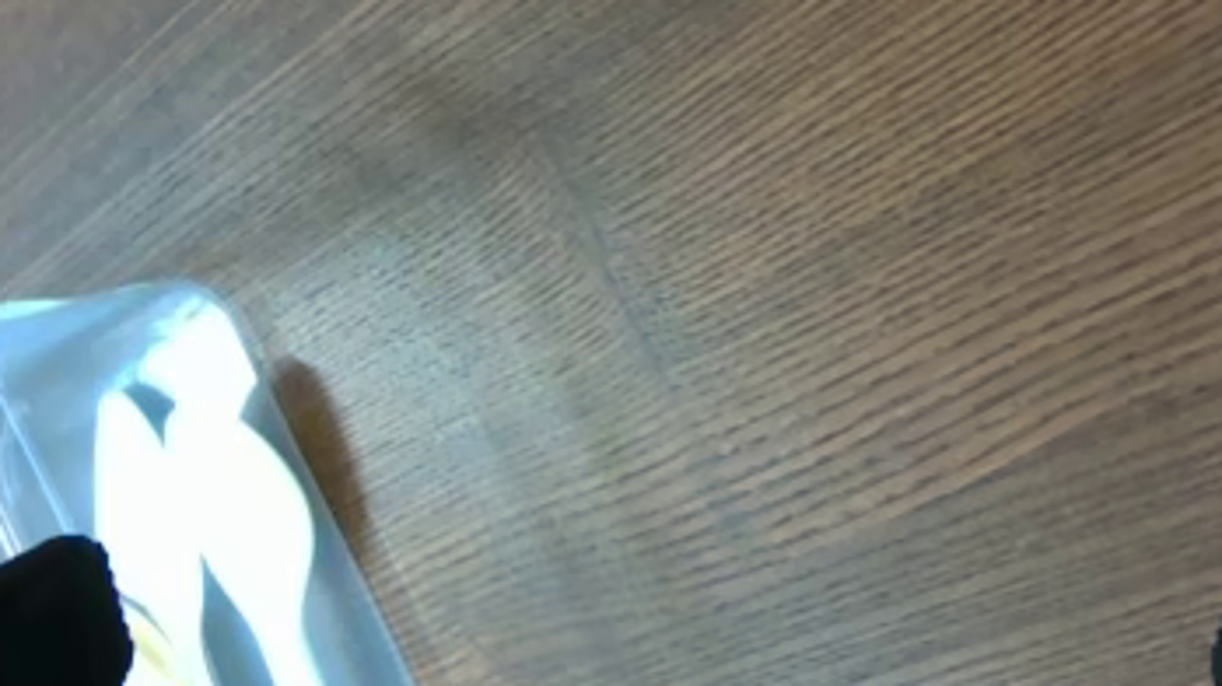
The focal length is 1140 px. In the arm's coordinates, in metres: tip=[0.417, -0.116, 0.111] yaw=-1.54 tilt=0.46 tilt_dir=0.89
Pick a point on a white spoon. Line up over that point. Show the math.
White spoon: at (239, 502)
Spot straight below the gripper: (907, 292)
Offset right in the picture ≈ -0.151 m
Offset up in the picture ≈ -0.061 m
Picture right, in the arm's axes = (cos(yaw), sin(yaw)) = (cos(-1.54), sin(-1.54)) = (0.031, -1.000)
Picture up, in the arm's axes = (-sin(yaw), cos(yaw)) = (1.000, 0.031)
Move = offset right * picture right + offset up * picture up = -0.151 * (0.031, -1.000) + (-0.061) * (1.000, 0.031) = (-0.066, 0.149) m
Target = tip + move = (0.417, -0.116) + (-0.066, 0.149) = (0.351, 0.033) m
Length of the move = sqrt((-0.066)^2 + 0.149^2) = 0.163 m
Lined up to begin with (within 0.02 m)? 0.163 >= 0.02, so no
